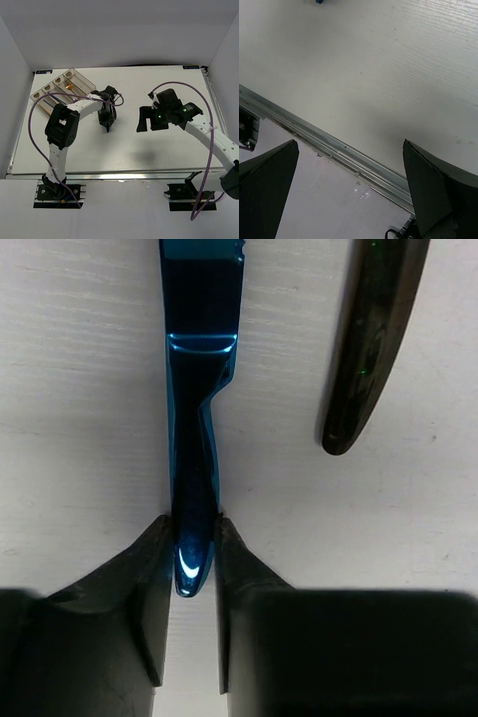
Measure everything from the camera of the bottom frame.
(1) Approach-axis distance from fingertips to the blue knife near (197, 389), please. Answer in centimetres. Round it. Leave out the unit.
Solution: 1
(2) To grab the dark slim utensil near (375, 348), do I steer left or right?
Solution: right
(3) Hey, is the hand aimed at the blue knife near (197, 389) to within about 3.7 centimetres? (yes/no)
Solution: No.
